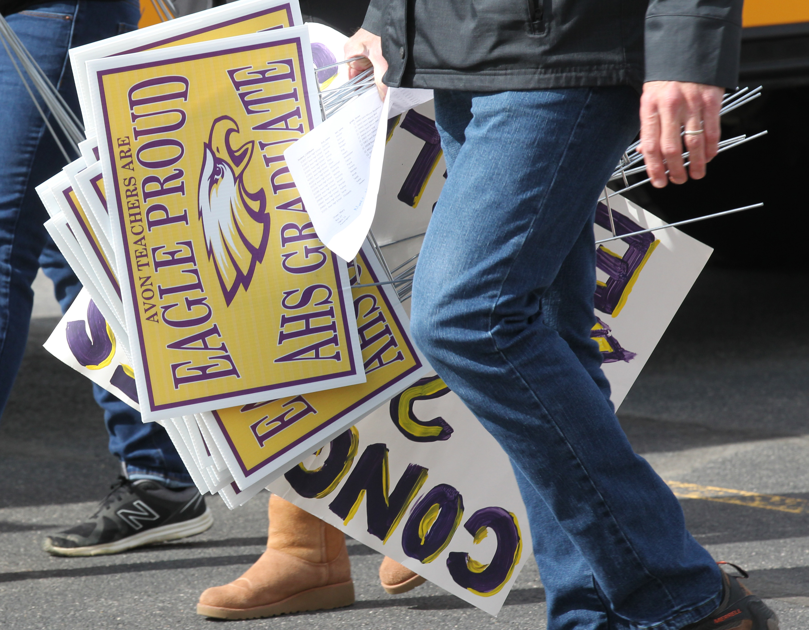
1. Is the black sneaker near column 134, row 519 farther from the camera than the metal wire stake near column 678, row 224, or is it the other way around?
The black sneaker, by depth.
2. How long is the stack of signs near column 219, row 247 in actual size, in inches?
It comes to about 25.6 inches.
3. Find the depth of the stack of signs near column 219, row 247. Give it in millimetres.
That's 2078 millimetres.
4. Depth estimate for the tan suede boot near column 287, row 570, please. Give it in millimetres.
I'd say 2357 millimetres.
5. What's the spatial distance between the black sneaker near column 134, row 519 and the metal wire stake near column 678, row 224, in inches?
I get 45.4 inches.
